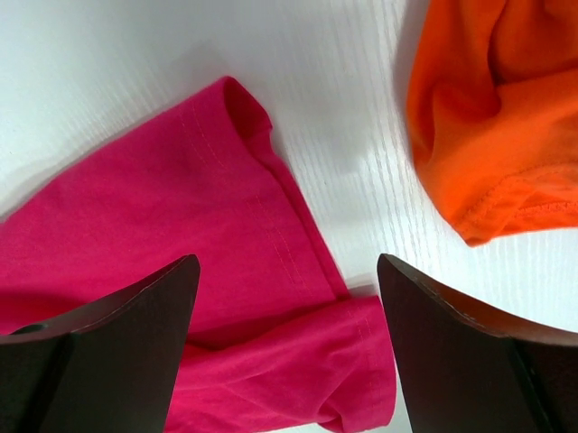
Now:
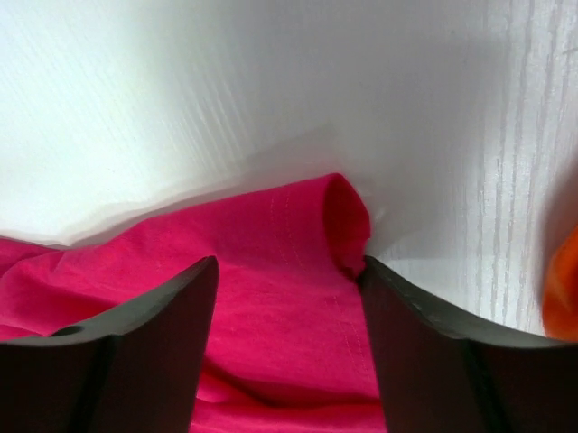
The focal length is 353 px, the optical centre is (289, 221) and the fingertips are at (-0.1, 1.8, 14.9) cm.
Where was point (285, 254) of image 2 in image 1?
[201, 156]
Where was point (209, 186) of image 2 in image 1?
[119, 123]
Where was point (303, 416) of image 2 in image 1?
[250, 345]
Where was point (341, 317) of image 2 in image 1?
[267, 222]
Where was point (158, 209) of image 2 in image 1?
[71, 162]
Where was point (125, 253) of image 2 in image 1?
[43, 214]
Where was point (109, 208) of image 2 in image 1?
[16, 174]
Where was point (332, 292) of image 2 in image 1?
[253, 190]
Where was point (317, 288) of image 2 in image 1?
[238, 188]
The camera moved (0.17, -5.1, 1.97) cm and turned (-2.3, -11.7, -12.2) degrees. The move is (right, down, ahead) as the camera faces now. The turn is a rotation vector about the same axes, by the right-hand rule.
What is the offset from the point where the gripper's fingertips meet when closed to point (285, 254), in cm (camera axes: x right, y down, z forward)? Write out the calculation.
Same point in image 1: (201, 156)
Lens distortion: small
Without the rotation = (201, 156) rotated by (2.3, 11.7, 12.2) degrees = (291, 134)
Parallax in y = 134 - 254 = -120 px
Pixels from centre = 134 - 221 = -87 px
Depth = (focal length * move down - pixels from centre * move ahead) / parallax = (353 * (-5.1) - (-87) * 1.97) / (-120) = (-1800.3 - (-171.39)) / (-120) = -1628.91 / (-120) = 13.6 cm
Right of the camera = (x - centre x) * depth / focal length = (285 - 289) * 13.6 / 353 = -0.2 cm
Down from the camera = (y - centre y) * depth / focal length = (254 - 221) * 13.6 / 353 = 1.3 cm
Offset = (right, down, depth) - fingertips = (-0.2, 1.3, 13.6) - (-0.1, 1.8, 14.9) = (-0.1, -0.5, -1.3) cm
Between the fingers? maybe
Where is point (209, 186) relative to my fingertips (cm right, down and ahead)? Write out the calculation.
Same point in image 1: (119, 123)
Lens distortion: small
Without the rotation = (119, 123) rotated by (2.3, 11.7, 12.2) degrees = (223, 90)
Parallax in y = 90 - 186 = -96 px
Pixels from centre = 90 - 221 = -131 px
Depth = (focal length * move down - pixels from centre * move ahead) / parallax = (353 * (-5.1) - (-131) * 1.97) / (-96) = (-1800.3 - (-258.07)) / (-96) = -1542.23 / (-96) = 16.1 cm
Right of the camera = (x - centre x) * depth / focal length = (209 - 289) * 16.1 / 353 = -3.6 cm
Down from the camera = (y - centre y) * depth / focal length = (186 - 221) * 16.1 / 353 = -1.6 cm
Offset = (right, down, depth) - fingertips = (-3.6, -1.6, 16.1) - (-0.1, 1.8, 14.9) = (-3.5, -3.4, 1.2) cm
Between the fingers? no
